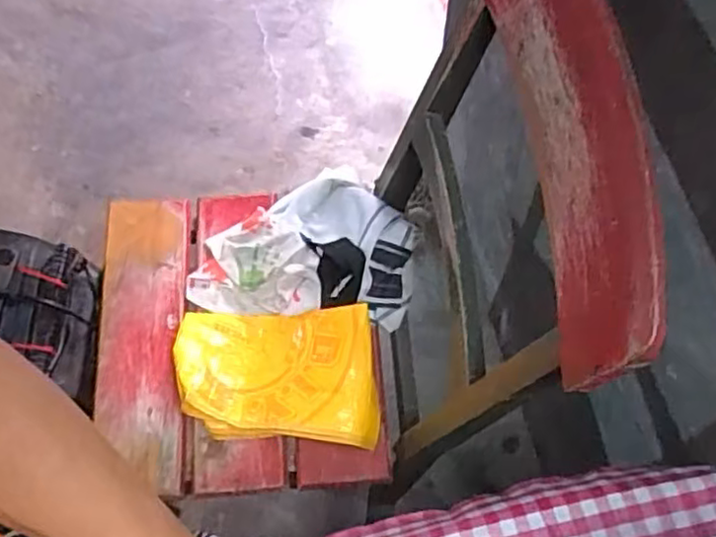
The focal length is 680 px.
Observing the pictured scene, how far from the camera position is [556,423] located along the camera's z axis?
1.16 meters

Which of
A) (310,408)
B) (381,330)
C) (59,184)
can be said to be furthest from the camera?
(59,184)

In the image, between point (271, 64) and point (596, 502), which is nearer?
point (596, 502)

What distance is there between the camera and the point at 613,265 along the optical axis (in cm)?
46.1

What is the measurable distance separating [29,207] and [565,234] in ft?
4.11

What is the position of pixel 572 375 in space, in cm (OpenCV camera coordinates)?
(15.1, 7.5, 48.1)

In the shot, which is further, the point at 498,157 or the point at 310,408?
the point at 498,157

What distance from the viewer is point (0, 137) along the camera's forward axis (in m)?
1.53

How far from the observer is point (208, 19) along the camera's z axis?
5.248 ft

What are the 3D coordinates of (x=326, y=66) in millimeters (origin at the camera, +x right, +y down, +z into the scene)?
(-69, -443, 1502)

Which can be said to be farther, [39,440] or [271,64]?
[271,64]

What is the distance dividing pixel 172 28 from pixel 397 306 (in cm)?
104.2

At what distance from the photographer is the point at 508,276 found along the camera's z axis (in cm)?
118.3

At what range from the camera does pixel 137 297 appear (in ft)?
2.96

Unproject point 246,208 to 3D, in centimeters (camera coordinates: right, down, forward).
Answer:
(-15.5, -8.3, 94.8)

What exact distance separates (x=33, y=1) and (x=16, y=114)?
0.31m

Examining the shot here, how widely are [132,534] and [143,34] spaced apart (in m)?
1.45

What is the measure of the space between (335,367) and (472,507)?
28.1 centimetres

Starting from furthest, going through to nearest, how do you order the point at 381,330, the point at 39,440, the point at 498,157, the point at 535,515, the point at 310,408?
1. the point at 498,157
2. the point at 381,330
3. the point at 310,408
4. the point at 535,515
5. the point at 39,440

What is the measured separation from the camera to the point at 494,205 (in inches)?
44.84

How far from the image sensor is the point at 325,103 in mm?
1496

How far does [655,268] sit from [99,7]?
1.56 metres

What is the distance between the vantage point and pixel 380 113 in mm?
1461
